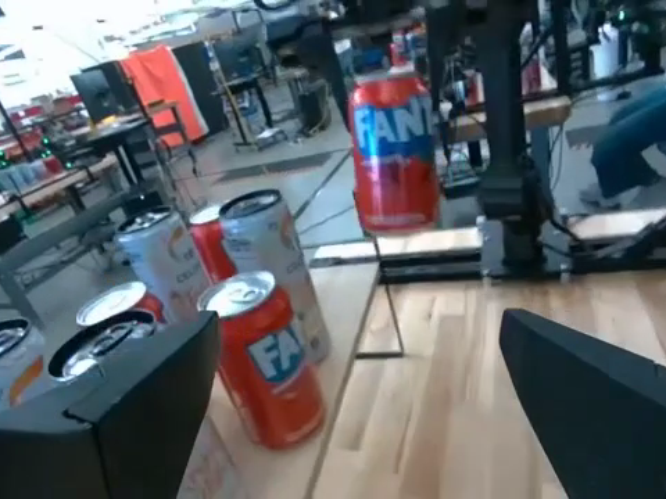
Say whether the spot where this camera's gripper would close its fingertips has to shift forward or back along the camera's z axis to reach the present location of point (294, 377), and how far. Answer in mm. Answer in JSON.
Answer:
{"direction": "forward", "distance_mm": 196}

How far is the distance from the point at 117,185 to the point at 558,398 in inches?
158.77

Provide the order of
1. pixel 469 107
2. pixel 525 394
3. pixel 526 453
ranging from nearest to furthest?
pixel 525 394, pixel 526 453, pixel 469 107

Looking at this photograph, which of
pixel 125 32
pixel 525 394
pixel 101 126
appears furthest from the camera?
pixel 125 32

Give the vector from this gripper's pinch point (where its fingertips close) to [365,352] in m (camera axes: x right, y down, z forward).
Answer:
(0.038, 0.126, 0.525)

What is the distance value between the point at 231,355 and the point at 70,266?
439.7 centimetres

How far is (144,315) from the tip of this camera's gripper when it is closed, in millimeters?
161

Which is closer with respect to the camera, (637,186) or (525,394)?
(525,394)

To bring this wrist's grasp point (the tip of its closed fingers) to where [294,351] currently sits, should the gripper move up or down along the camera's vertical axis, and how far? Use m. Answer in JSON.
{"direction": "down", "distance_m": 0.049}

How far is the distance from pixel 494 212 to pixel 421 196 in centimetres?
35.0

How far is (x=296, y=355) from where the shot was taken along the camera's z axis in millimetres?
305

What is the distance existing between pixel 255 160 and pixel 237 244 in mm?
5197

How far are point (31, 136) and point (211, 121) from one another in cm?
210.9

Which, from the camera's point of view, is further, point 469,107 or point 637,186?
point 637,186

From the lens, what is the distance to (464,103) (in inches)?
67.61

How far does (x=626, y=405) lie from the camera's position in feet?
0.228

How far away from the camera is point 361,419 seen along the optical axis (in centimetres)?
53.0

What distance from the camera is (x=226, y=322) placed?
0.279m

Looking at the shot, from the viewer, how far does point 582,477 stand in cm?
8.0

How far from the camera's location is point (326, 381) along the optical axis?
38.2 cm

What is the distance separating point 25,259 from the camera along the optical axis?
315.4 cm

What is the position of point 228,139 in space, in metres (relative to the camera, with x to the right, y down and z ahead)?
(-1.341, -1.409, 5.724)

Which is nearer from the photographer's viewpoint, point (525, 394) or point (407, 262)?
point (525, 394)

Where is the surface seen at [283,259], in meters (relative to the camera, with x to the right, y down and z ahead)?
(-0.039, 0.008, 0.357)

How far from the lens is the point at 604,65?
172.7cm

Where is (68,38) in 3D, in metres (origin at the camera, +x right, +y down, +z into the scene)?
(-2.650, -2.121, 4.421)

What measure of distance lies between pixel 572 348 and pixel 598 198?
2.629 m
